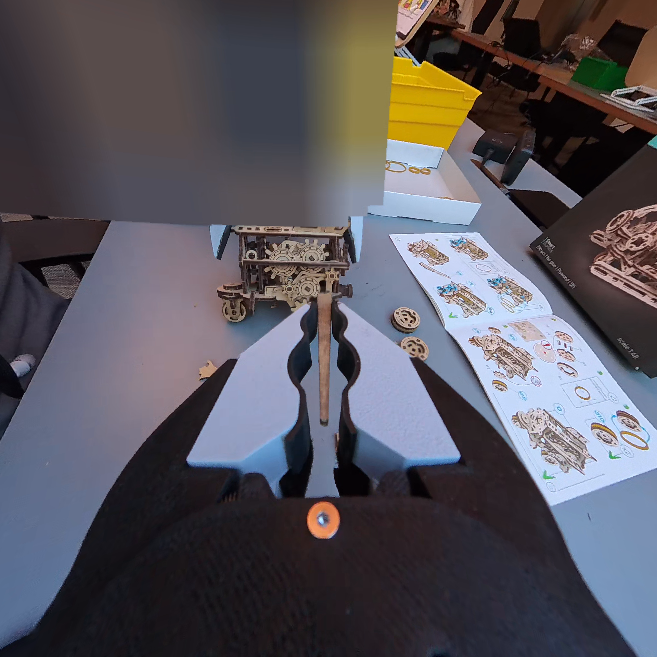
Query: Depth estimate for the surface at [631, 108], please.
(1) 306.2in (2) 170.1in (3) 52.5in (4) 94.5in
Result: (3)
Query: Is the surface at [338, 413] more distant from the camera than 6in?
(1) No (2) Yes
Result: (2)
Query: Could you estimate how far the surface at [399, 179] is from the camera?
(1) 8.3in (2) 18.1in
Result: (2)
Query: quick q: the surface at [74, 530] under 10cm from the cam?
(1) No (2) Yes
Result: (1)
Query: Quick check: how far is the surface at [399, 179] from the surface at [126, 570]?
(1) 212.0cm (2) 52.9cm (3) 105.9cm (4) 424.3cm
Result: (2)
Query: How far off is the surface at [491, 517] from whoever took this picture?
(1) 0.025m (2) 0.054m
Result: (2)
